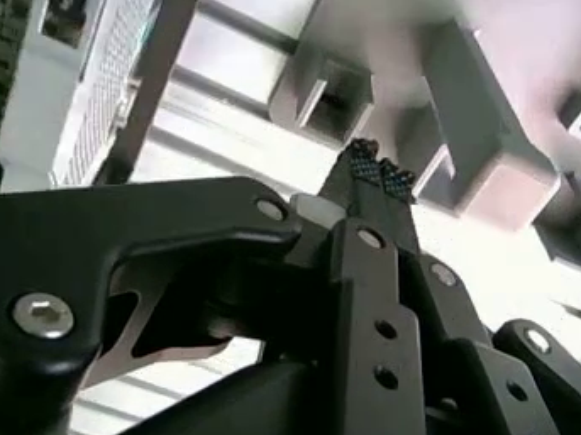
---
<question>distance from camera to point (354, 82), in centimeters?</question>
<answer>about 34.2 cm</answer>
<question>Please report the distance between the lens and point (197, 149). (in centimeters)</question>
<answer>about 38.8 cm</answer>
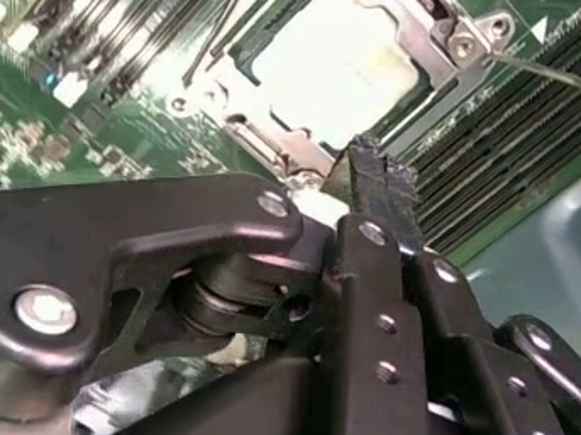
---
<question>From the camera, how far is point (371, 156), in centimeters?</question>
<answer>about 16.1 cm</answer>
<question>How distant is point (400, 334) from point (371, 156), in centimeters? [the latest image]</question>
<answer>about 7.6 cm</answer>
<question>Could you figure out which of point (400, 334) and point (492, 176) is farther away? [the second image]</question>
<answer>point (492, 176)</answer>
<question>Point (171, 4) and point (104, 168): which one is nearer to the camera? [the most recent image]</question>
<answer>point (171, 4)</answer>
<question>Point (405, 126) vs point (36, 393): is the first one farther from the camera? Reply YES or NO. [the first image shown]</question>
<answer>YES</answer>
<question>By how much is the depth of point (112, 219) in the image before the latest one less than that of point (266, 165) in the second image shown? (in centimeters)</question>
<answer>14.4 cm</answer>
